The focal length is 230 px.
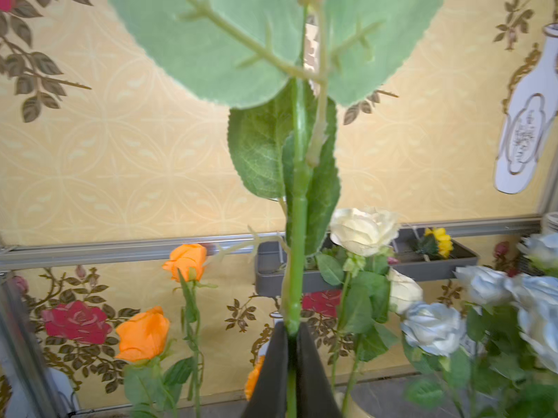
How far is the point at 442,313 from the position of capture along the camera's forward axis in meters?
0.304

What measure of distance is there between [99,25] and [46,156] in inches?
8.83

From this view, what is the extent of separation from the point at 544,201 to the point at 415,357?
57.4cm

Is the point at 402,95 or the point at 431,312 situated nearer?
the point at 431,312

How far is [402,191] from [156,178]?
0.515 m

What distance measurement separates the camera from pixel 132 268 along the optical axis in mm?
498

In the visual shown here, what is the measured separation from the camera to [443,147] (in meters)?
0.496

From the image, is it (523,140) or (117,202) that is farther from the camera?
(523,140)

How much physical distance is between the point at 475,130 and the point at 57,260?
0.869 m

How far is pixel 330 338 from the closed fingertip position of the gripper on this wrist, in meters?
0.603

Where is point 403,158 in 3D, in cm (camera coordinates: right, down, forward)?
(27.1, -10.3, 49.4)

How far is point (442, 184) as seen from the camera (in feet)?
1.711

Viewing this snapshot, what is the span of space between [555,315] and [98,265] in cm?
70.6

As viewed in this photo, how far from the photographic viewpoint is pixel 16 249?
444mm

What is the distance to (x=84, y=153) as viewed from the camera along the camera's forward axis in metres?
0.420

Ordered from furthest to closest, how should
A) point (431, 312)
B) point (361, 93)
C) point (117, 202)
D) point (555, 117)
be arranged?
point (555, 117) > point (117, 202) > point (431, 312) > point (361, 93)

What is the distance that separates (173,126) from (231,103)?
0.418 m

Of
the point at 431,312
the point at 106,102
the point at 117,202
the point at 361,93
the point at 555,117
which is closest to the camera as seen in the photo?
the point at 361,93

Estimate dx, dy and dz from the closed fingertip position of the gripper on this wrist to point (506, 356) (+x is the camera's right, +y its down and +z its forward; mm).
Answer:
(290, 130, 198)

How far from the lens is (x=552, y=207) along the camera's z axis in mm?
547

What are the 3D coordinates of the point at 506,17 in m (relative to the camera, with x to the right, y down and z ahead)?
(0.446, -0.350, 0.430)

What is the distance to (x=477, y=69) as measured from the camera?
453 millimetres

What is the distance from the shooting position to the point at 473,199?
21.31 inches

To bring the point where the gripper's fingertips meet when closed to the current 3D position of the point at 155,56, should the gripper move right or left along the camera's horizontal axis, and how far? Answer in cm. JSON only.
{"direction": "left", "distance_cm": 3.4}

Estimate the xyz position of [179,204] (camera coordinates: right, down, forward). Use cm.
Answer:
(-19.5, -0.9, 46.7)

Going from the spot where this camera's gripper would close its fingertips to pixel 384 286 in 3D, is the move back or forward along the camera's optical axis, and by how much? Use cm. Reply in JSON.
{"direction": "forward", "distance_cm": 22.7}

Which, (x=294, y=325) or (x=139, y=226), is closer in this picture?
(x=294, y=325)
